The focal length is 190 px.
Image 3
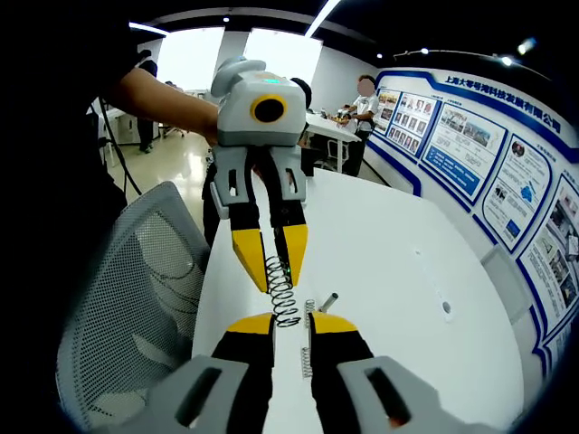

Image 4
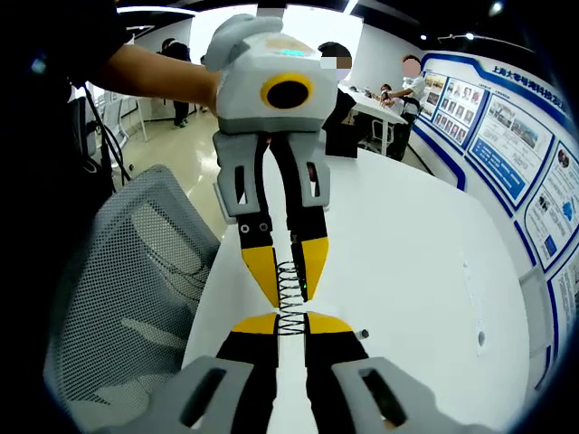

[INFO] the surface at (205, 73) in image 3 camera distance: 3.08 m
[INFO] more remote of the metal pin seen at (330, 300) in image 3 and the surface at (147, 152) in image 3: the surface at (147, 152) in image 3
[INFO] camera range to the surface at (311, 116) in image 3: 2.78 m
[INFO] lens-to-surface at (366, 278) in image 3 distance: 0.40 m
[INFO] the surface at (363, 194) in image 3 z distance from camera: 0.74 m
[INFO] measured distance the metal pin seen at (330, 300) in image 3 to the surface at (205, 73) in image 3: 5.08 m
